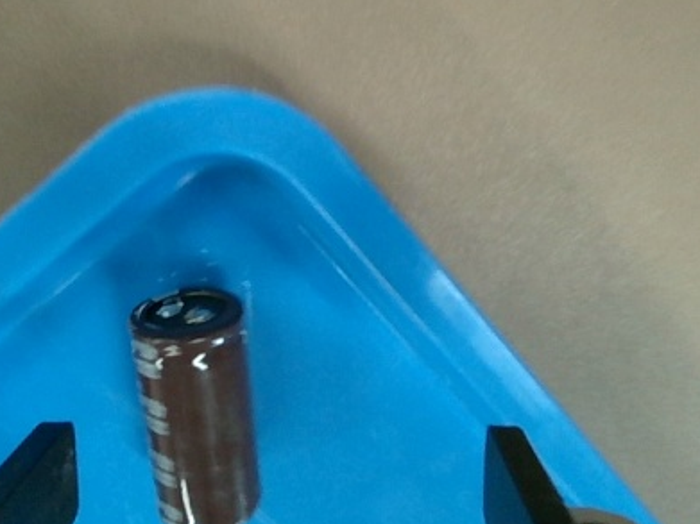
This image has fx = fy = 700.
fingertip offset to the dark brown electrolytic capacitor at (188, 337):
0.02 metres to the left / 0.03 metres up / 0.01 metres forward.
